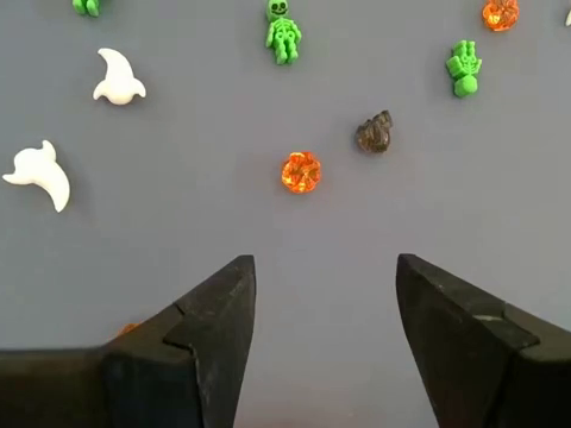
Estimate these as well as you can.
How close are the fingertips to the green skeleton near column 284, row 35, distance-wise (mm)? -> 158
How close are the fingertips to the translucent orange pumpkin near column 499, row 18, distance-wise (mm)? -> 250
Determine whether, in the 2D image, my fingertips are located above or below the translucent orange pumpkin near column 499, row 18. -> below
